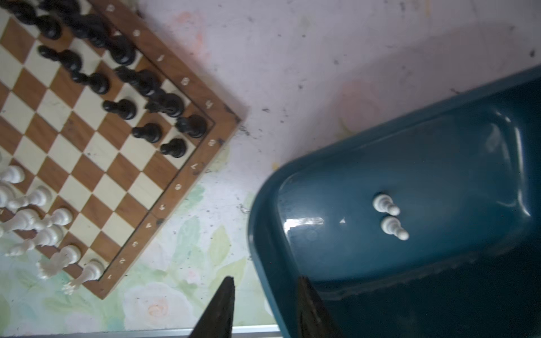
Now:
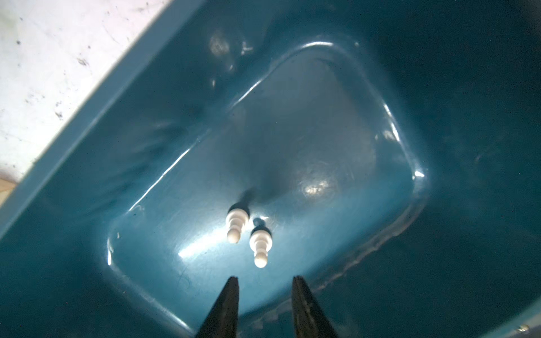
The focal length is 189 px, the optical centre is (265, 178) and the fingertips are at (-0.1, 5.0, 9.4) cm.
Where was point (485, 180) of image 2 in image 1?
out of view
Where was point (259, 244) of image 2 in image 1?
[393, 226]
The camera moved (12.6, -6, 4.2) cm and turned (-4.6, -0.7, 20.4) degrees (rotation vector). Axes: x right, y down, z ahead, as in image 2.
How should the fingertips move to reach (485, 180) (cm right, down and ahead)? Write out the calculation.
Match in image 1: out of view, so can't triangulate
Depth: about 9.4 cm
Right of the camera = (x - centre x) * depth / focal length = (485 - 265) * 9.4 / 189 = 10.9 cm
Down from the camera = (y - centre y) * depth / focal length = (180 - 178) * 9.4 / 189 = 0.1 cm
Offset = (right, down, depth) - fingertips = (10.9, 0.1, 9.4) - (-0.1, 5.0, 9.4) = (11.0, -4.9, 0.0) cm
Between the fingers? no
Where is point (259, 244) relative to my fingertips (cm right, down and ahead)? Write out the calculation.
Match in image 1: (393, 226)
Lens distortion: small
Corrected for the turn = (393, 226) rotated by (4.6, 0.7, -20.4) degrees = (401, 163)
Shift in x = 401 - 259 = 142 px
Pixels from centre = 401 - 265 = 136 px
Depth = (focal length * move right - pixels from centre * move ahead) / shift = (189 * 12.6 - 136 * 4.2) / 142 = (2381.4 - 571.2) / 142 = 1810.2 / 142 = 12.7 cm
Right of the camera: about -0.4 cm
Down from the camera: about 4.1 cm
Offset = (right, down, depth) - fingertips = (-0.4, 4.1, 12.7) - (-0.1, 5.0, 9.4) = (-0.3, -0.9, 3.3) cm
Between the fingers? no
